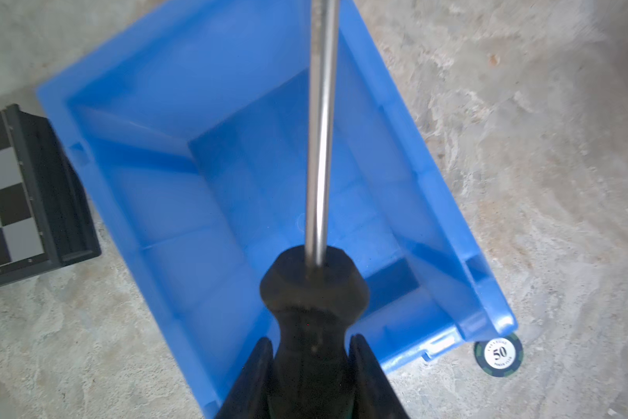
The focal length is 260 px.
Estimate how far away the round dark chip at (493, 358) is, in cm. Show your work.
Physical size ≈ 4.0 cm
Edges: (477, 362), (523, 351)
Size in pixels = √((523 - 477)² + (362 - 351)²) = 47 px
Distance = focal length · physical size / size in pixels = 260 · 4.0 / 47 = 22.1 cm
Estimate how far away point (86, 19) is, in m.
0.236
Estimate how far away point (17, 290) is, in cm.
24.5
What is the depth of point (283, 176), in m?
0.230
